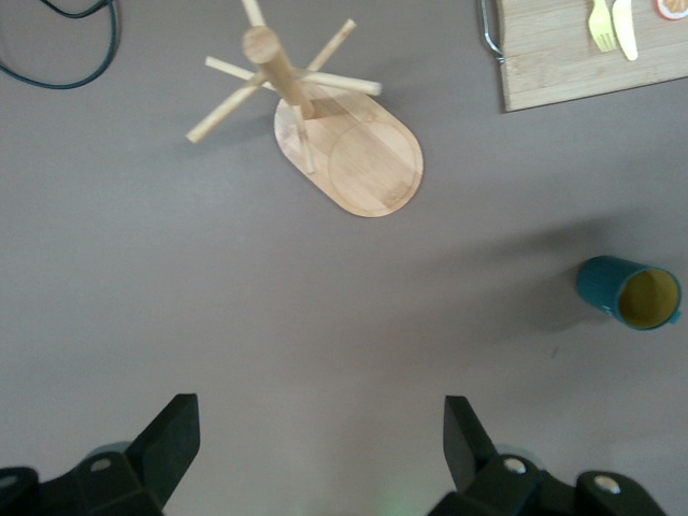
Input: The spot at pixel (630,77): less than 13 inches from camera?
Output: no
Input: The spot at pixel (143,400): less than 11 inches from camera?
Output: no
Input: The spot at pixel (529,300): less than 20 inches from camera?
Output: no
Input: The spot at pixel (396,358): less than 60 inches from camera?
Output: yes
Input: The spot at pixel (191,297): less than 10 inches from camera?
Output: no
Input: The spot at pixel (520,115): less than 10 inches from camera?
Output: no
